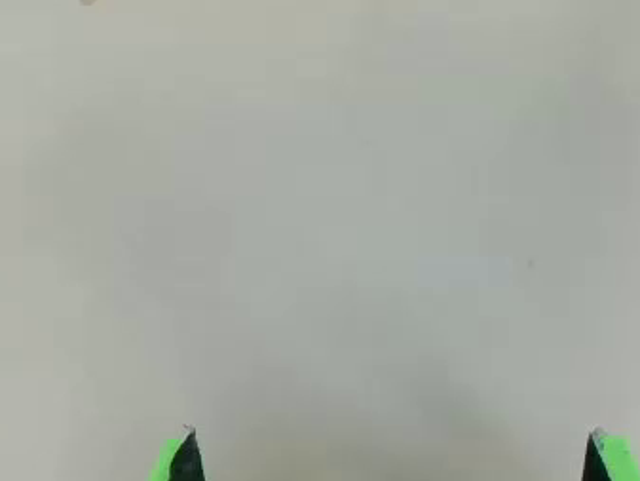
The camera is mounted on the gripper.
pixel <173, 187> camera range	26.1 centimetres.
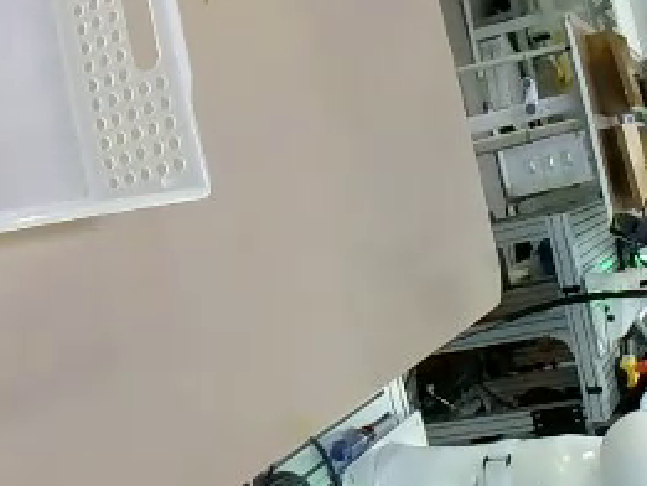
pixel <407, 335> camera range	86.9 centimetres.
